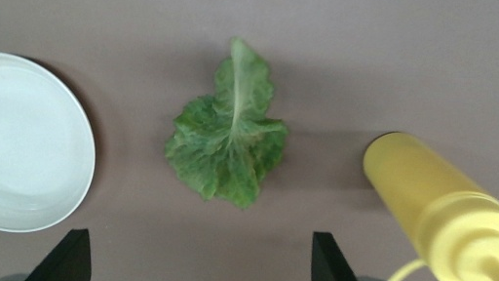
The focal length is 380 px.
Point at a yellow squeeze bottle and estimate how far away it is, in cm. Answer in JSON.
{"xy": [475, 246], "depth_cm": 22.4}
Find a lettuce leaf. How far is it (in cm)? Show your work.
Location: (223, 146)
Opposite edges: (193, 189), (270, 83)
Apparent size = √((270 - 193)² + (189 - 83)²) = 131 px
Real size ≈ 14.0 cm
Distance from the camera = focal length × real size / apparent size = 380 × 14.0 / 131 = 40.6 cm
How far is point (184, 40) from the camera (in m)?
0.380
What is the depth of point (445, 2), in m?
0.353
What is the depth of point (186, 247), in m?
0.430
